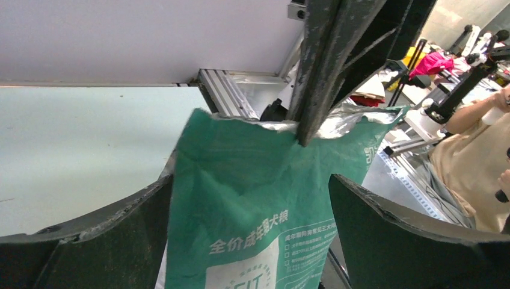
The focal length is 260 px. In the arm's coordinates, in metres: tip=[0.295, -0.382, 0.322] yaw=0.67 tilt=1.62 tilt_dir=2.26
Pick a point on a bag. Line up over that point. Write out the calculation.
Bag: pixel (252, 226)
Going straight down, the gripper lands at: (254, 177)
Gap right in the picture ~ 0.002 m
Gap up in the picture ~ -0.025 m
Picture right, in the arm's axes = (cos(yaw), sin(yaw)) = (cos(0.67), sin(0.67)) = (0.784, 0.621)
Picture up, in the arm's axes = (-sin(yaw), cos(yaw)) = (-0.621, 0.784)
Move = gap right * picture right + gap up * picture up = 0.002 * (0.784, 0.621) + (-0.025) * (-0.621, 0.784) = (0.017, -0.018) m
New position = tip + move = (0.295, -0.382) + (0.017, -0.018) = (0.312, -0.400) m
Distance to move = sqrt(0.017**2 + (-0.018)**2) = 0.025 m
Lined up already (within 0.02 m)? 0.025 >= 0.02, so no
